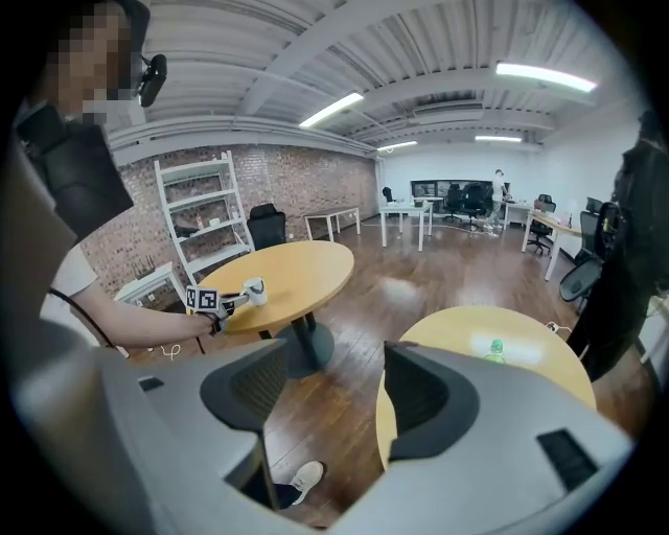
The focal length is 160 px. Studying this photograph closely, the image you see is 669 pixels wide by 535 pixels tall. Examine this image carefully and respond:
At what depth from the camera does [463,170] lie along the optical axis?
3.52 metres

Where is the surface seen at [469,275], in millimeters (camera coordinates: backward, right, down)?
(-1655, 1703, 146)

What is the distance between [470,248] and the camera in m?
2.32

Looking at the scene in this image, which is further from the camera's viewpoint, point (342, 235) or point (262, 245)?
point (342, 235)

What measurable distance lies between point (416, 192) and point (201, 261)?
6.01m

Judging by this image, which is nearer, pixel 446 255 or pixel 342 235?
pixel 446 255

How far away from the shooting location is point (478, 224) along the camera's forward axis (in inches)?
137.75

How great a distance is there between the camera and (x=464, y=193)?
3.63m

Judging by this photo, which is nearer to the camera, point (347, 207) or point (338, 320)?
point (338, 320)

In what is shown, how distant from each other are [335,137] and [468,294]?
4.03m

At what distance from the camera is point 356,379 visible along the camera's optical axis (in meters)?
0.87

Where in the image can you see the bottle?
(496, 348)

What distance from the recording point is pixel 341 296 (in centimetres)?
173.6

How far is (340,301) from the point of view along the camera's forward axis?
5.392 ft

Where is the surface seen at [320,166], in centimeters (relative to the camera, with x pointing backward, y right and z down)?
(-356.1, -39.3, -242.7)

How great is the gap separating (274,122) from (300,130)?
66.4cm

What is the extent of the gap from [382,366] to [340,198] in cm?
425.4

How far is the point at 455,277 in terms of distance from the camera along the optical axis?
1.68 metres
